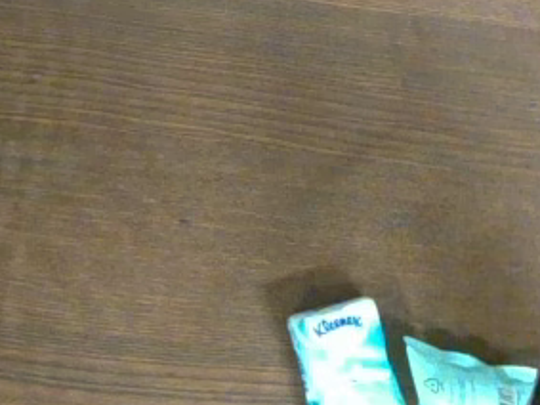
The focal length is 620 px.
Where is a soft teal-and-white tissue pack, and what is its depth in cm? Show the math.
Location: (353, 398)
Edges: (303, 384), (387, 359)
Apparent span = √((387 - 303)² + (384 - 359)²) = 88 px
True span ≈ 5.1 cm
Depth = focal length × true span / apparent span = 620 × 5.1 / 88 = 35.9 cm
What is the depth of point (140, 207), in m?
0.399
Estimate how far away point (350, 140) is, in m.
0.412
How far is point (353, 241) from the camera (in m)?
0.400
